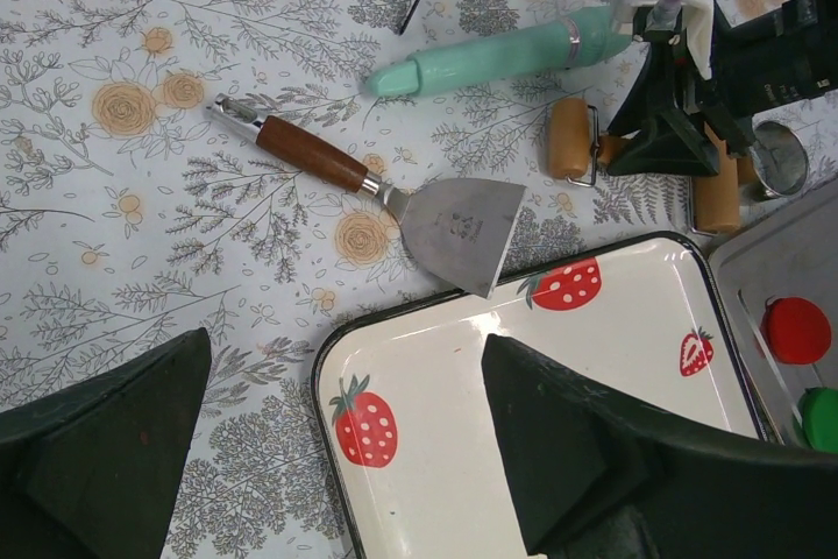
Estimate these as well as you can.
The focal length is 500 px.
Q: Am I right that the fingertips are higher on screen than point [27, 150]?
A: no
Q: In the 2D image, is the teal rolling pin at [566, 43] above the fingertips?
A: yes
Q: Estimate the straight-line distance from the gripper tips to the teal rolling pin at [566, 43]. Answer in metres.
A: 0.36 metres
